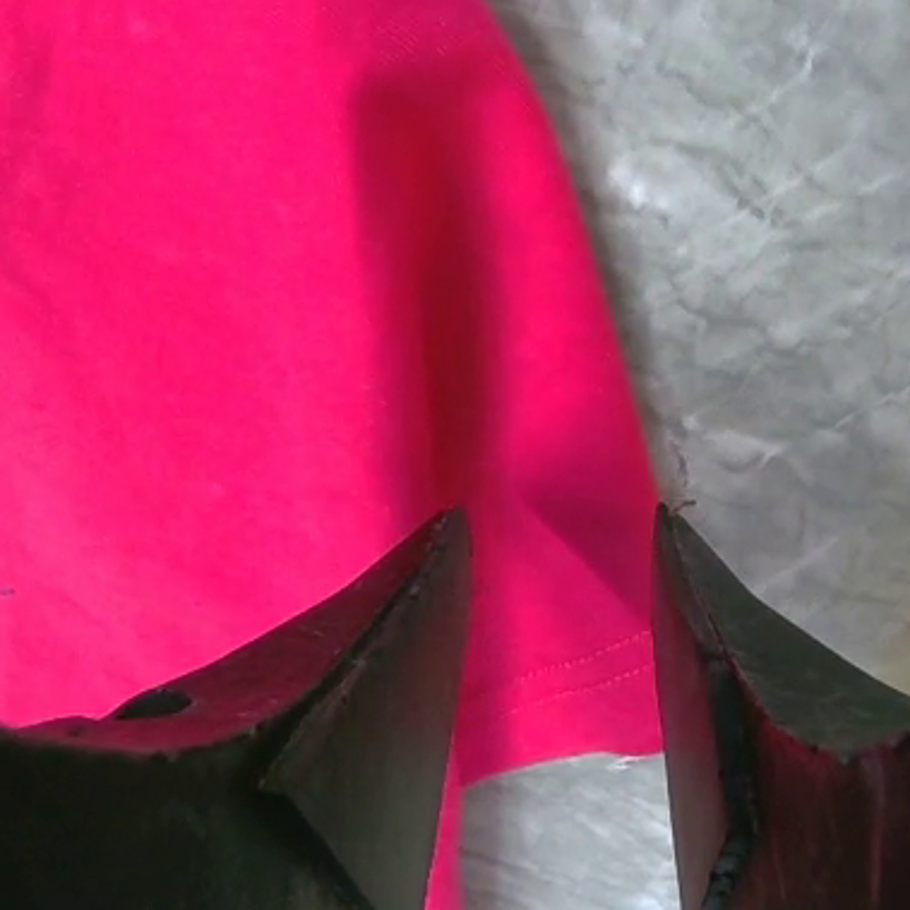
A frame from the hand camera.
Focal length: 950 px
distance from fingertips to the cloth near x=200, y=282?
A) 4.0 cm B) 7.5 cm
B
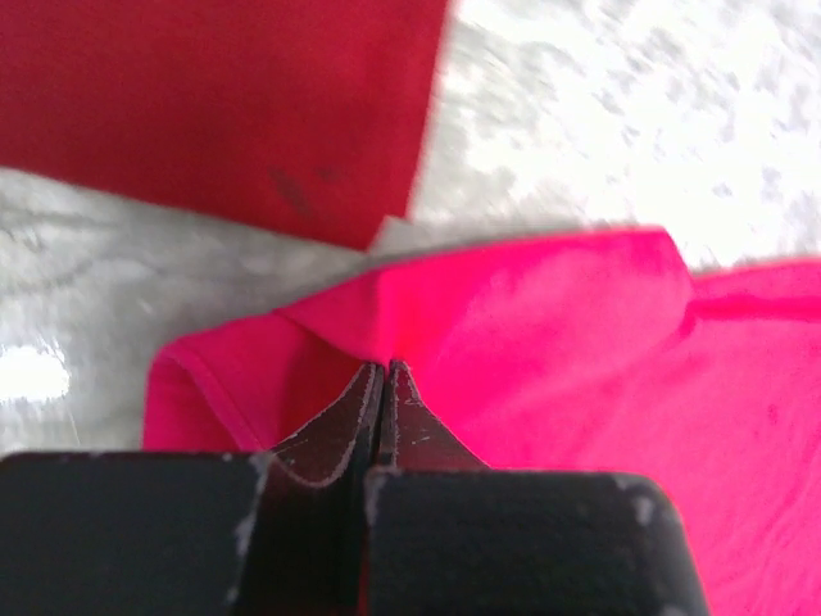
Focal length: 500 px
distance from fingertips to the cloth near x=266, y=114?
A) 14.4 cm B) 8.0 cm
B
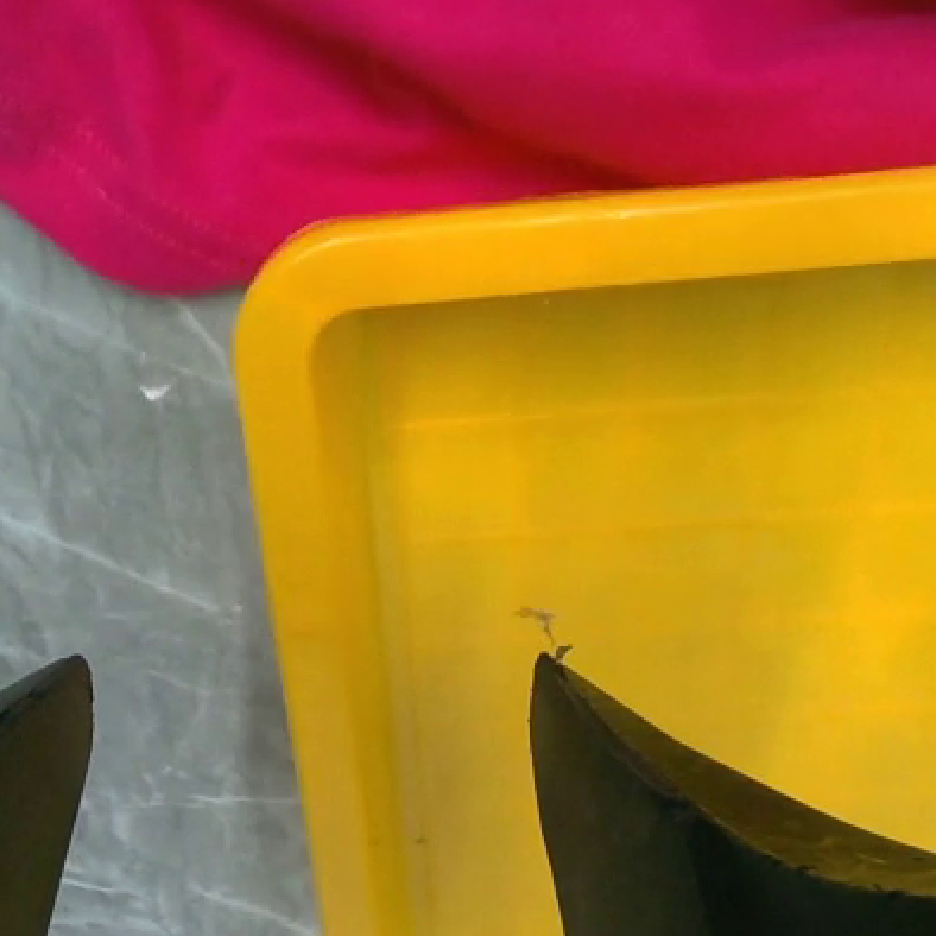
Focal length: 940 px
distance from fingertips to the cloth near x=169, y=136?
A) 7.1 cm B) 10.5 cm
B
